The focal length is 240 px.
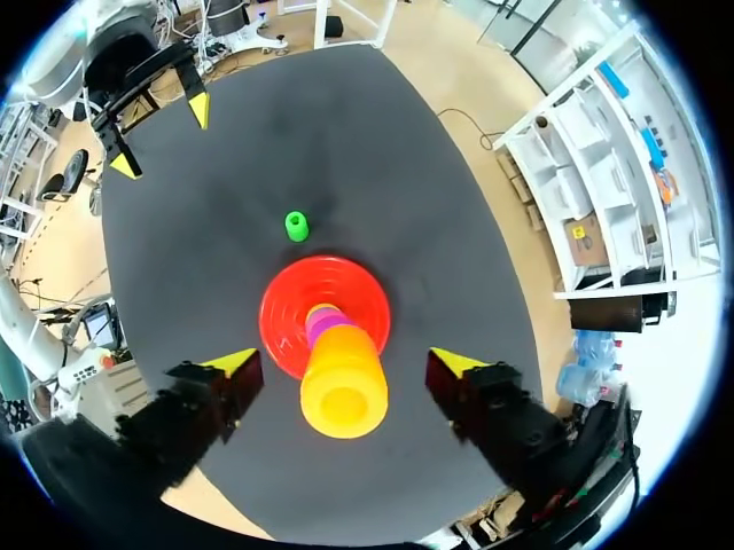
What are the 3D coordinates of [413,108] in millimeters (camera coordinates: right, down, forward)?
(114, -301, 376)

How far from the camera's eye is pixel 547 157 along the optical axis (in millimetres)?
901

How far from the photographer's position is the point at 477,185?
1.225 ft

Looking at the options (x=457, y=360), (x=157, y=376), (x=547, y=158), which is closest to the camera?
(x=457, y=360)

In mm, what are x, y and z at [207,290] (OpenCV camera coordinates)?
(-207, 33, 299)

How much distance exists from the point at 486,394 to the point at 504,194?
157.1 centimetres

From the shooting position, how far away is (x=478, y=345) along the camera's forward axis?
34.1cm

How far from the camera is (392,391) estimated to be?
0.318m

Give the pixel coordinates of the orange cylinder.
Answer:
(342, 382)

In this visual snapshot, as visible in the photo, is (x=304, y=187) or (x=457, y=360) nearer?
(x=457, y=360)

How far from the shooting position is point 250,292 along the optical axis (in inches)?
12.13

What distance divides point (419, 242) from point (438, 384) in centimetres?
27.7

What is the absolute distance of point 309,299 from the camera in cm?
29.5

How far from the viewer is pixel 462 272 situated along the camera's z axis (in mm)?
350

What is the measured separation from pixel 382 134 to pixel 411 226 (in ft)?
0.544

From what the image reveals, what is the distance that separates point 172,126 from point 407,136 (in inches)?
17.75

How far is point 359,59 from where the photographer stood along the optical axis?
378 millimetres

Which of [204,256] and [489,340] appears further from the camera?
[489,340]
